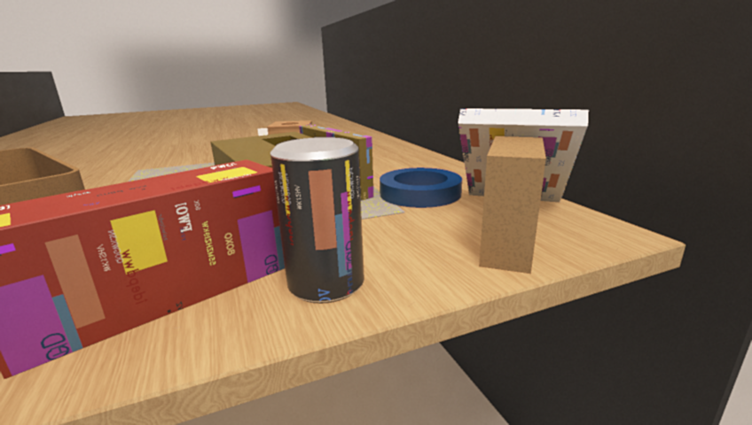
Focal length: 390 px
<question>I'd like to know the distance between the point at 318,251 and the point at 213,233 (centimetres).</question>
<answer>9.0 cm</answer>
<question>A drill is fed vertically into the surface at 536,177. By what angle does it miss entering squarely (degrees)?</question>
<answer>90°</answer>
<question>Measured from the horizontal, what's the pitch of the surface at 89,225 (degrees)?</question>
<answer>90°</answer>
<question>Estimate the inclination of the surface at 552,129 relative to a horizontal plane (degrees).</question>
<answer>44°</answer>
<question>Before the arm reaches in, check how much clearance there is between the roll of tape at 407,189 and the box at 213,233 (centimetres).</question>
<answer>18.7 cm</answer>
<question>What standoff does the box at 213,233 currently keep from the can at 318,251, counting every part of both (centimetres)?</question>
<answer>1.7 cm</answer>
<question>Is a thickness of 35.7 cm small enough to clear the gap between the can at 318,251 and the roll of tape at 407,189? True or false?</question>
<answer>false</answer>
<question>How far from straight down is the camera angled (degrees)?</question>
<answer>69°</answer>
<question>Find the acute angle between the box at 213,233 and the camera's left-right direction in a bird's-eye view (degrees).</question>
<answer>42°</answer>
